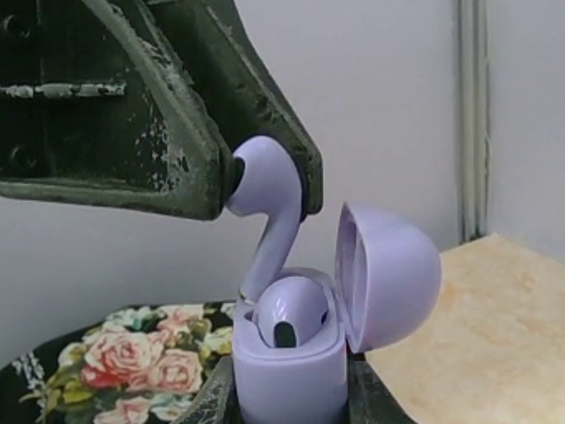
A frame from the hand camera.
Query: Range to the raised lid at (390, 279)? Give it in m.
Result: 0.109 m
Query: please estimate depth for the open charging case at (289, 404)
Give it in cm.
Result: 10.7 cm
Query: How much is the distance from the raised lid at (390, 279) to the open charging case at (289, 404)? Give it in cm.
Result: 2.7 cm
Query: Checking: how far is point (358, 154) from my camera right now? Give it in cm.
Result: 85.7 cm
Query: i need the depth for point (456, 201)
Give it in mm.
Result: 949 mm
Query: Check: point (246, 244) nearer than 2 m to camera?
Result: Yes
